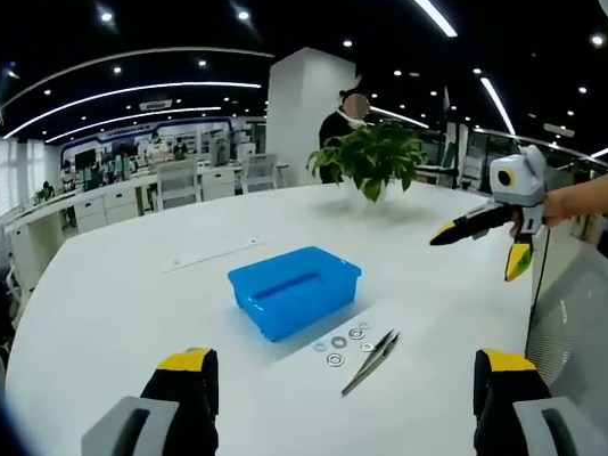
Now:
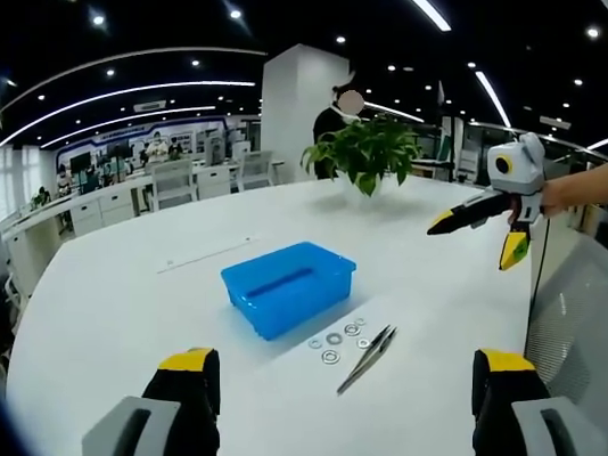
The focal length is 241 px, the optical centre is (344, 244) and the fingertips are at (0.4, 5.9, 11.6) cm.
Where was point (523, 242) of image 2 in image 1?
[526, 253]
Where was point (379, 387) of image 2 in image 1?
[382, 389]
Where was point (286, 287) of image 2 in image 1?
[290, 290]
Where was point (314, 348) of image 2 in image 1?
[319, 351]
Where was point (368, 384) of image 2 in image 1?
[372, 387]
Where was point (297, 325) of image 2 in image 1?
[303, 328]
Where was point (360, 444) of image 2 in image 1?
[363, 444]
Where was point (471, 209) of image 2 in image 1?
[473, 220]
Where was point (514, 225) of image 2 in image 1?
[517, 236]
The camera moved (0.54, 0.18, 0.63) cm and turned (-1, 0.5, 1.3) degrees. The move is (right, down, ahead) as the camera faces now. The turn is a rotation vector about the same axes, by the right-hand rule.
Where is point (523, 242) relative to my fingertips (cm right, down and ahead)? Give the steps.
In image 1: (526, 253)
Lens distortion: too large to triangulate
Depth ≈ 23.6 cm
Right of the camera ≈ 22.0 cm
Down from the camera ≈ -0.2 cm
From the fingertips = (right, down, depth) − fingertips = (22.0, -0.2, 23.6) − (0.4, 5.9, 11.6) = (21.6, -6.1, 12.0) cm
Would closing now pinch that exact spot? no
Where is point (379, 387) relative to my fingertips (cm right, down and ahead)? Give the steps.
In image 1: (382, 389)
Lens distortion: too large to triangulate
Depth ≈ 21.1 cm
Right of the camera ≈ 3.6 cm
Down from the camera ≈ 14.4 cm
From the fingertips = (right, down, depth) − fingertips = (3.6, 14.4, 21.1) − (0.4, 5.9, 11.6) = (3.2, 8.5, 9.5) cm
Would closing now pinch that exact spot? no
